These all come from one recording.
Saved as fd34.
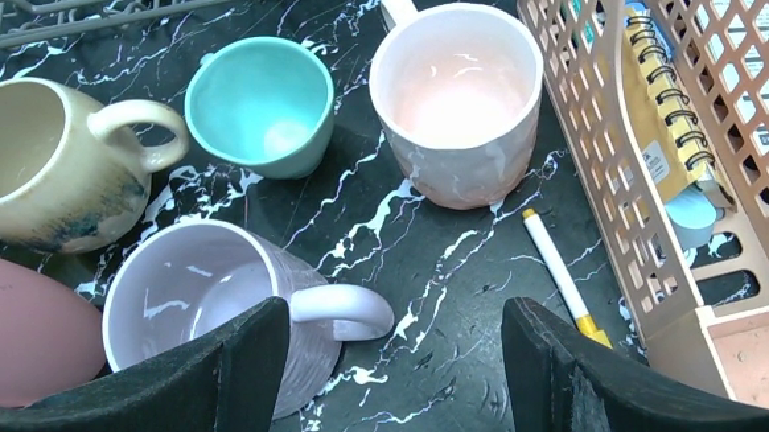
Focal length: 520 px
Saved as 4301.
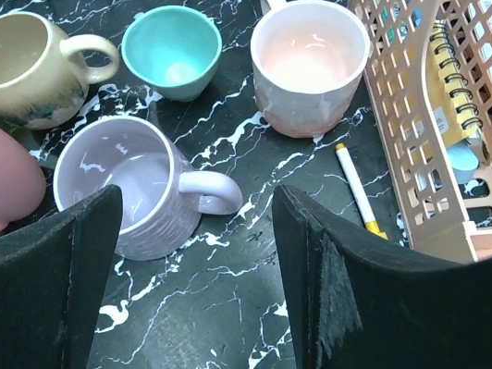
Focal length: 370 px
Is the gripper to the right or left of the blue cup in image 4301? right
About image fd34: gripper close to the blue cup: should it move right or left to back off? right
